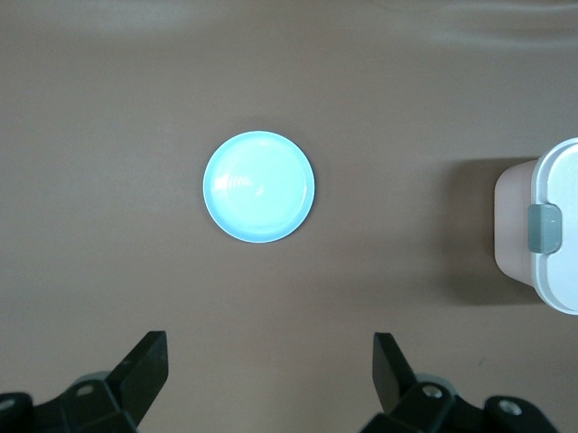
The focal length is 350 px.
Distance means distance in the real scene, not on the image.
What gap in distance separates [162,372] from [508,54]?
71.5cm

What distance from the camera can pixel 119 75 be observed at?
1.937 ft

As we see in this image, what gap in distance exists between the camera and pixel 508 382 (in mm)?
622

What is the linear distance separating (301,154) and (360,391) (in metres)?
0.429

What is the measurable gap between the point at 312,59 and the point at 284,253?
335mm

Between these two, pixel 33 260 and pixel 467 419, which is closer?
pixel 467 419

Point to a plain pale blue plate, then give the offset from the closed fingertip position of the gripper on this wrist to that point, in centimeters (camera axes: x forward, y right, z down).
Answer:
(258, 188), offset (43.2, -4.6, -11.7)

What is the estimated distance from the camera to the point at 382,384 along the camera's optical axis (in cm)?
13.7

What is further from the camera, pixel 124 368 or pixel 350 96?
pixel 350 96

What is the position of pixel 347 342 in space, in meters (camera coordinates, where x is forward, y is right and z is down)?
(0.614, 0.097, 0.215)

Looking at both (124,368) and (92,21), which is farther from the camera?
(92,21)

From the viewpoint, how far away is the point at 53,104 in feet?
1.938

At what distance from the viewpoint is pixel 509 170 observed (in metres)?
0.571

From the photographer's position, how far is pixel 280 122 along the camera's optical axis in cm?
59.8

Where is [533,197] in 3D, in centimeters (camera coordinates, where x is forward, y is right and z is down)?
(46.7, 32.5, -3.1)

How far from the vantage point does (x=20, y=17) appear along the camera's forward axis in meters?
0.584

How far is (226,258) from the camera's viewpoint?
1.987 ft

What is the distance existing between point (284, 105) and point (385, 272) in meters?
0.339
